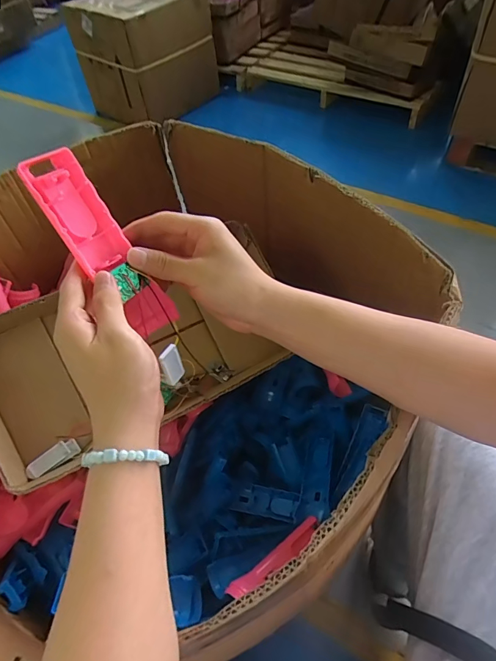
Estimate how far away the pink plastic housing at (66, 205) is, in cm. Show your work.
Edge pixels: (40, 155), (112, 269)
Actual span ≈ 10.4 cm
Apparent span = sqrt((112 - 40)^2 + (269 - 155)^2) = 135 px
Focal length ≈ 410 px
Depth = focal length * actual span / apparent span = 410 * 10.4 / 135 = 31.6 cm
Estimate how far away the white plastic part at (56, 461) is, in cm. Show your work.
Edge pixels: (25, 473), (77, 443)
Actual span ≈ 8.0 cm
Apparent span = sqrt((77 - 25)^2 + (473 - 443)^2) = 60 px
Depth = focal length * actual span / apparent span = 410 * 8.0 / 60 = 54.7 cm
